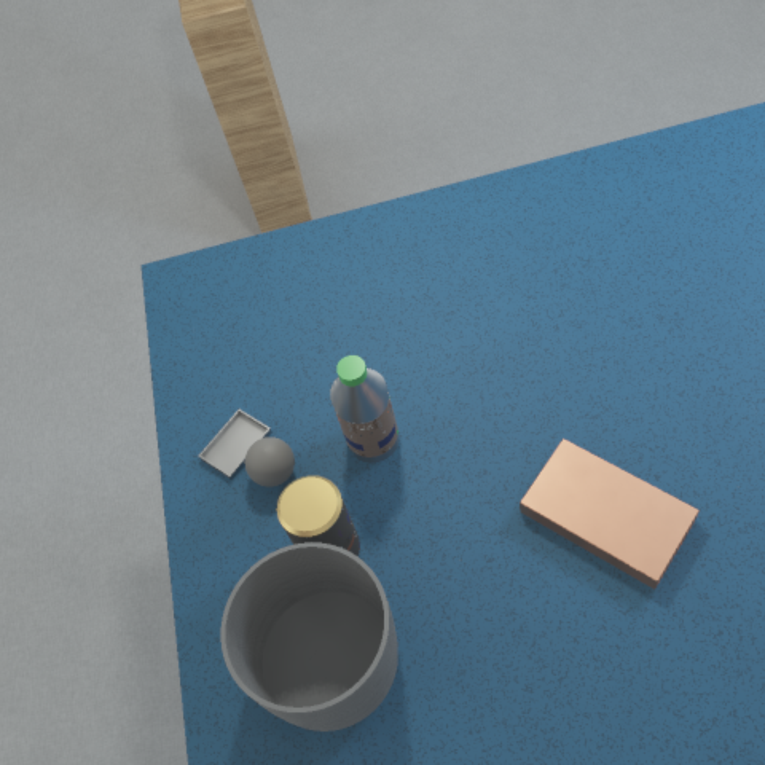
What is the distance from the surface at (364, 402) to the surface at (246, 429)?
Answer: 209 millimeters
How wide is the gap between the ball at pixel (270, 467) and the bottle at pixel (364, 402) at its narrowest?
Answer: 62 millimeters
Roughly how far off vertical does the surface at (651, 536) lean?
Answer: 90°
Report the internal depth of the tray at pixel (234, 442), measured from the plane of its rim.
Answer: 8 millimeters
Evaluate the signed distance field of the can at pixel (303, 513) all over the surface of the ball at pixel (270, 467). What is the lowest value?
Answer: 59 millimeters
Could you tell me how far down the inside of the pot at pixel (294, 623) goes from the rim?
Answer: 115 millimeters
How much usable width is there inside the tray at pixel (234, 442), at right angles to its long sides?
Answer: 47 millimeters
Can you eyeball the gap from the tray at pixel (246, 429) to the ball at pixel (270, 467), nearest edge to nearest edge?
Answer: 14 millimeters
